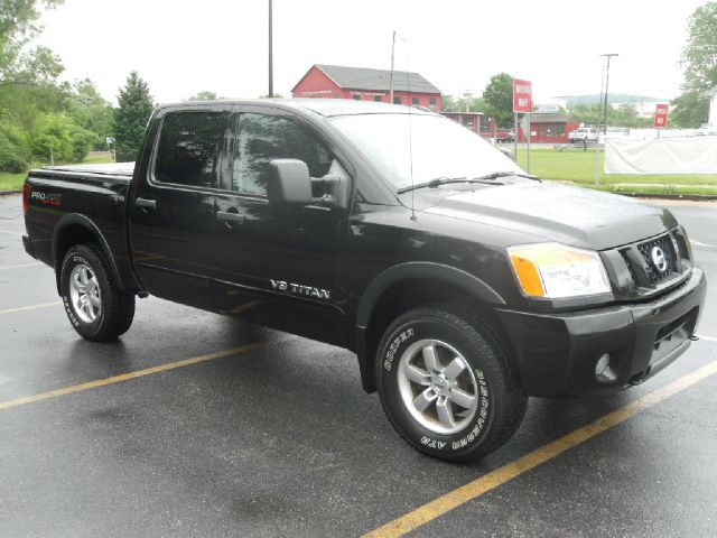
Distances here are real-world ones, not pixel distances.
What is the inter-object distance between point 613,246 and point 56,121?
4997 cm

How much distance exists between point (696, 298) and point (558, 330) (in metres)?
1.17

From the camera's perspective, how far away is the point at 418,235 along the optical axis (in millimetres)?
3693

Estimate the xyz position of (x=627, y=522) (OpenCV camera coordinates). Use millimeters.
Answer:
(1160, 1092, 3156)

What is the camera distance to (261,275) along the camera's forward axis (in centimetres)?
442

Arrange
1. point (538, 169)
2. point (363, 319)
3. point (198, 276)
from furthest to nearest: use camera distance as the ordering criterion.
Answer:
point (538, 169) → point (198, 276) → point (363, 319)

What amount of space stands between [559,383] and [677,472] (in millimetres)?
859

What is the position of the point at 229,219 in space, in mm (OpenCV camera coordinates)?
(-801, -309, 4539)

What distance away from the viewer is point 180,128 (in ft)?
16.8

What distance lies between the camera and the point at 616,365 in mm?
3389

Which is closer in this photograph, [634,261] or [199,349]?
[634,261]

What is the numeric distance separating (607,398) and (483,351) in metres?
1.59

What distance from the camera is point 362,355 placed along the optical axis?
404 cm

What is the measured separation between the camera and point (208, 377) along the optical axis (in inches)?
204

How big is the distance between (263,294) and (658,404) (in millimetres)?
2510

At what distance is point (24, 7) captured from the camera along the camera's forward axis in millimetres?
36969

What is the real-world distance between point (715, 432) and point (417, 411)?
1.70 meters

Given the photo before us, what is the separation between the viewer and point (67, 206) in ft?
19.4

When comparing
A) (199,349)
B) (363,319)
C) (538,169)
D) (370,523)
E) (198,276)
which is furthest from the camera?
(538,169)

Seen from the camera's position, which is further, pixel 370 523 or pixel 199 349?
pixel 199 349

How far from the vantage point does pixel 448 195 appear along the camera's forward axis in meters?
3.99

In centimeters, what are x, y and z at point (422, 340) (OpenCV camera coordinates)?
(33, 36, 371)

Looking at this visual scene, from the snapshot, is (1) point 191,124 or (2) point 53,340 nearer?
(1) point 191,124
